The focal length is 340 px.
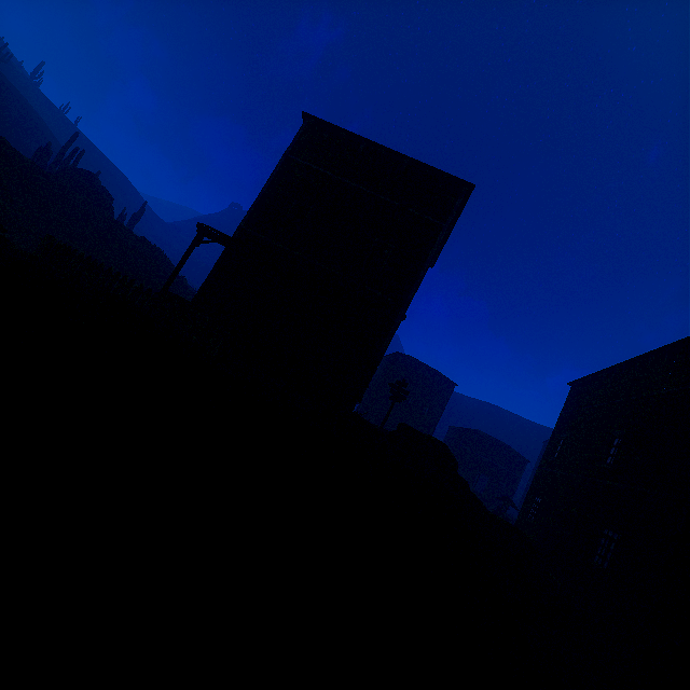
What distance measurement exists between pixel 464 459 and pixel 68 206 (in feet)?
149

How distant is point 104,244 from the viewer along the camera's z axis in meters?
26.0

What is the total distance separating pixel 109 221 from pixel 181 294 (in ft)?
26.1

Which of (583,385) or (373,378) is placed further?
(373,378)

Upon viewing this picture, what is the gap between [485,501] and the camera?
38812mm

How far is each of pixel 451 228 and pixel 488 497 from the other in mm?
35592

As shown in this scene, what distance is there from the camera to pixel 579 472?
1700 cm

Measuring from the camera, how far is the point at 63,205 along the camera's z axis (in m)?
24.8

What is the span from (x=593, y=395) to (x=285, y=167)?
20.3 meters

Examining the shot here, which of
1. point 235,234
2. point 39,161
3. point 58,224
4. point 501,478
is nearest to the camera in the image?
point 235,234

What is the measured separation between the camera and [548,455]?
858 inches

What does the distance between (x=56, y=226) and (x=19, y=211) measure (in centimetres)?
222

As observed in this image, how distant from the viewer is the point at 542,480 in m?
20.8

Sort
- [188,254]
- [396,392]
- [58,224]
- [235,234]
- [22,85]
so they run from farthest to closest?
1. [22,85]
2. [58,224]
3. [396,392]
4. [235,234]
5. [188,254]

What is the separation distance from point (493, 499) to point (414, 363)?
18671 millimetres

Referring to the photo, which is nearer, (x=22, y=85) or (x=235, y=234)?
(x=235, y=234)

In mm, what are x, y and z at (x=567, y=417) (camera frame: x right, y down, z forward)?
(13935, 4555, 21594)

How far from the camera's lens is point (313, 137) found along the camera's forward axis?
51.8 feet

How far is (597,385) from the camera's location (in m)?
19.5

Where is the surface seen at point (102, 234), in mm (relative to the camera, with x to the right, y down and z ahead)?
(-18723, -8548, 26688)

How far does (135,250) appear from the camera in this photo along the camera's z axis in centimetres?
2881

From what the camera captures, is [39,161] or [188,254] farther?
[39,161]

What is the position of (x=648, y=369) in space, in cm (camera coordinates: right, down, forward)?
(1350, 108, 1535)
